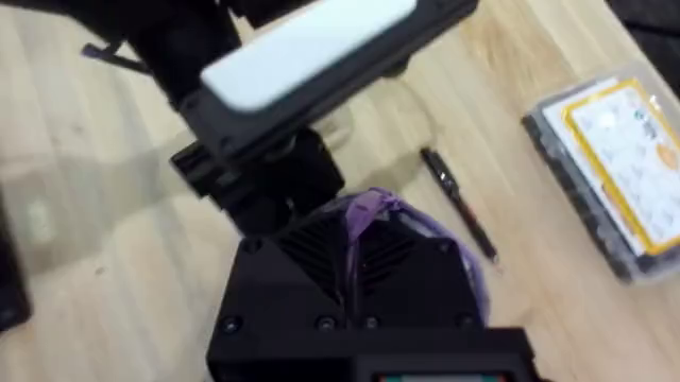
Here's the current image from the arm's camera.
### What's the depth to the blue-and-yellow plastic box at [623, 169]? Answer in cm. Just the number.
36.9

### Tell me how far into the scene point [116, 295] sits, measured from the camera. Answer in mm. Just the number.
365

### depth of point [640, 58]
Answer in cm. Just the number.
44.6

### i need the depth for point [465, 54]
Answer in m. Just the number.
0.441

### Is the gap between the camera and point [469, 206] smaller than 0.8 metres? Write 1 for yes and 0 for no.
1

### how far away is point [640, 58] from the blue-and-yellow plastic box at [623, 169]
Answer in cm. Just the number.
16.8

